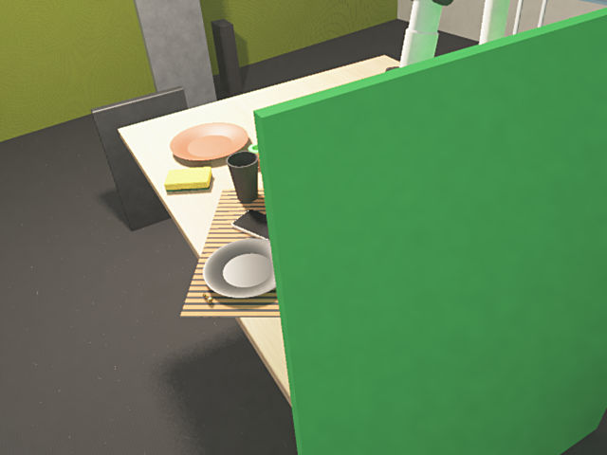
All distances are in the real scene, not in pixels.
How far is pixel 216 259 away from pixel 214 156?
1.428 ft

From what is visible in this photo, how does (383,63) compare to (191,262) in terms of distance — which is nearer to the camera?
(383,63)

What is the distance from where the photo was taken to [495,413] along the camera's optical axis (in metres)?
1.19

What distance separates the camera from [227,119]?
164.2 centimetres

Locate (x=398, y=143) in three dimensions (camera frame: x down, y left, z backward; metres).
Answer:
(-0.096, -0.108, -0.600)

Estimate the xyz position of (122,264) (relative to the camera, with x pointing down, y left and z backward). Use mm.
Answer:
(179, 864, -2523)

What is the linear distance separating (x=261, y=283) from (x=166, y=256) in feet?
5.33

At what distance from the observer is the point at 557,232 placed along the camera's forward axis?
0.90m

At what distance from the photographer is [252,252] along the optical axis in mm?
1113

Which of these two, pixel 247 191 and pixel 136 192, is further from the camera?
pixel 136 192

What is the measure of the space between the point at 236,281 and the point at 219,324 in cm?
118.8

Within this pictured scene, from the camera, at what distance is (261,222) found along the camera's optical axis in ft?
3.91

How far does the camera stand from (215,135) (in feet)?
5.11

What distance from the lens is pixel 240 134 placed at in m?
1.53

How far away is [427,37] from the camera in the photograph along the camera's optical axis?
2.749 ft

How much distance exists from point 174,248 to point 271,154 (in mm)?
2169

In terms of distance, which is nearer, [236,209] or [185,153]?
[236,209]
